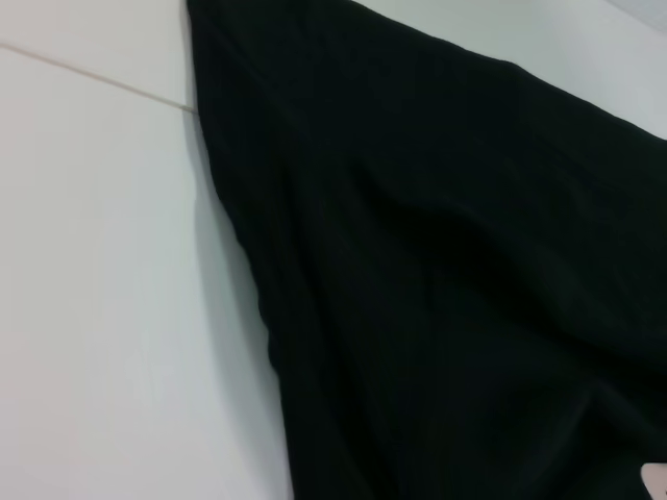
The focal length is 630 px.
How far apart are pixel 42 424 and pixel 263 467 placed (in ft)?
0.222

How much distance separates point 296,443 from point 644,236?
34.7 centimetres

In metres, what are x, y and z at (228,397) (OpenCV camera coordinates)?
(-0.033, 0.048, 0.213)

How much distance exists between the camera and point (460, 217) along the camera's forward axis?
1.083 feet

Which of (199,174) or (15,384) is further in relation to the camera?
(199,174)

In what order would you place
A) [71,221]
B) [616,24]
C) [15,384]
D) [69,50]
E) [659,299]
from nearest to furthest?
[15,384], [71,221], [69,50], [659,299], [616,24]

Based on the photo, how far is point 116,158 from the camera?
255 millimetres

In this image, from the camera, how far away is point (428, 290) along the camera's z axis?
302 mm

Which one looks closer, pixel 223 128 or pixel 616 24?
pixel 223 128

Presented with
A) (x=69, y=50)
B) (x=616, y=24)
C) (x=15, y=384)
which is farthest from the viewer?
(x=616, y=24)

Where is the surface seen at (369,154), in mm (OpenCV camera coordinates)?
(23, -54, 345)

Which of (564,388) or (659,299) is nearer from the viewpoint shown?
(564,388)

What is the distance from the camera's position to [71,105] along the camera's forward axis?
0.859 ft

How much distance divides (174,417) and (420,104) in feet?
0.928

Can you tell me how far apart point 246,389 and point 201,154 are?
0.375ft

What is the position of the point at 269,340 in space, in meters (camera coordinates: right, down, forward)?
(-0.021, 0.032, 0.237)

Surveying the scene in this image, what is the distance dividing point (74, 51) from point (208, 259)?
11.8 cm

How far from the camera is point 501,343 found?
0.300 m

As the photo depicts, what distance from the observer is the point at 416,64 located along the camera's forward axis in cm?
44.7

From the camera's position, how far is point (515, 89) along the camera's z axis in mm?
504

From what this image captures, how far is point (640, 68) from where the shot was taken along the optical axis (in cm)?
75.8

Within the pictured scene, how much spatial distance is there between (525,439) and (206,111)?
7.97 inches

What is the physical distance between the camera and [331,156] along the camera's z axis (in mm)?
323
